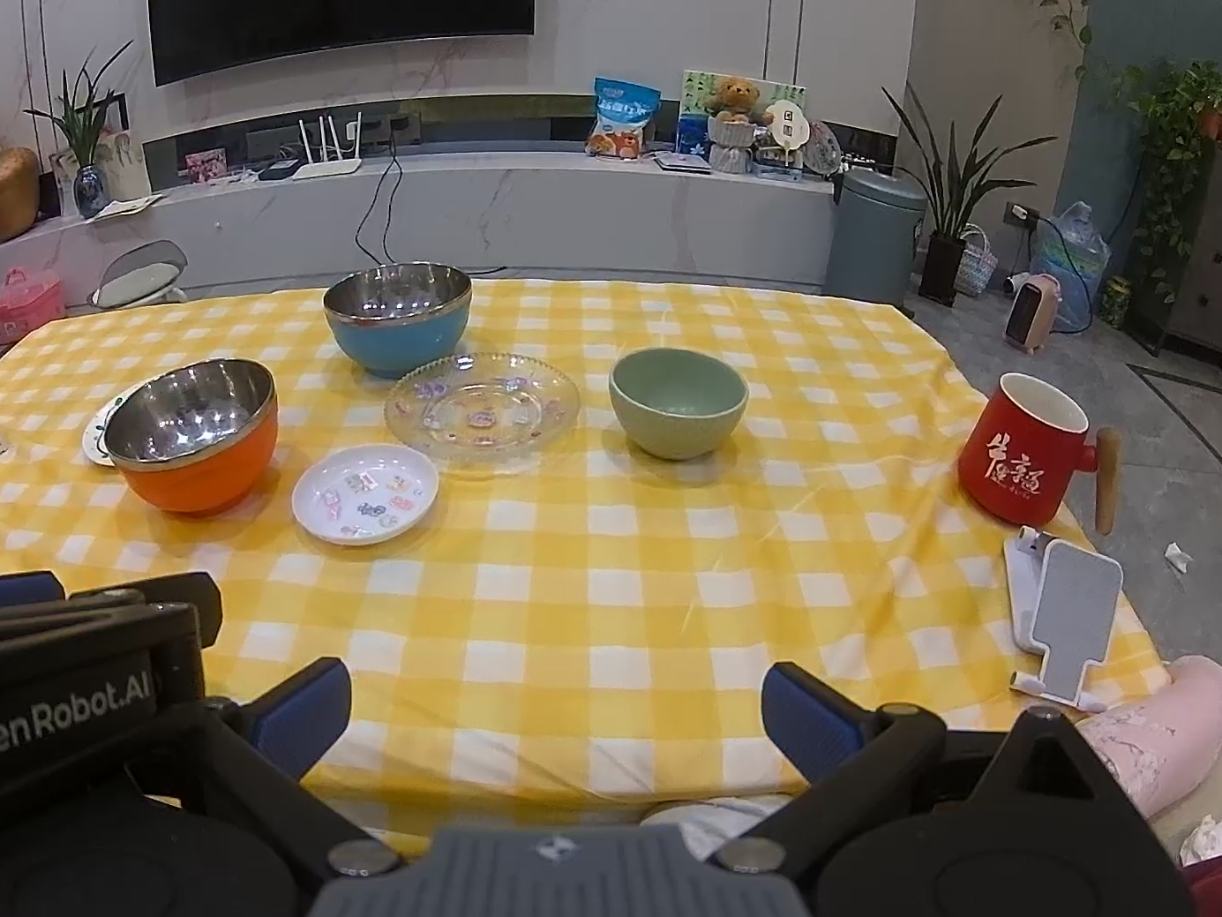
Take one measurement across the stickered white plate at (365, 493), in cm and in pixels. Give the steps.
True span ≈ 9.9 cm
Opposite edges: (291, 504), (437, 486)
Span in pixels = √((437 − 291)² + (504 − 486)²) = 147 px
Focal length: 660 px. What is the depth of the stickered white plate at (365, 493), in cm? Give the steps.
Distance from the camera = focal length × true span / span in pixels = 660 × 9.9 / 147 = 44.4 cm
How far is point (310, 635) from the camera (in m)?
0.343
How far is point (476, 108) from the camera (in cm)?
175.2
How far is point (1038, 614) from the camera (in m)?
0.310
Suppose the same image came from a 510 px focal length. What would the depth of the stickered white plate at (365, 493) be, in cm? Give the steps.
Distance from the camera = focal length × true span / span in pixels = 510 × 9.9 / 147 = 34.3 cm
